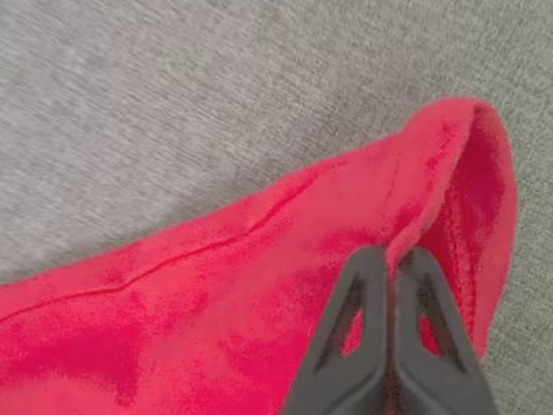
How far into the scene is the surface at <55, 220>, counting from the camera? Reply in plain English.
The range from the camera to the surface at <55, 220> is 191 mm.
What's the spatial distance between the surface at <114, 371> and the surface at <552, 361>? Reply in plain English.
The 3D distance between the surface at <114, 371> and the surface at <552, 361> comes to 112 mm.
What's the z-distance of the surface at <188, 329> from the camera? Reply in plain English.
The range from the camera to the surface at <188, 329> is 177 mm.
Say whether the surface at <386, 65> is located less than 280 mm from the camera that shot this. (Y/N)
Y
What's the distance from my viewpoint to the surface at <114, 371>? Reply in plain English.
The camera is separated from the surface at <114, 371> by 184 mm.
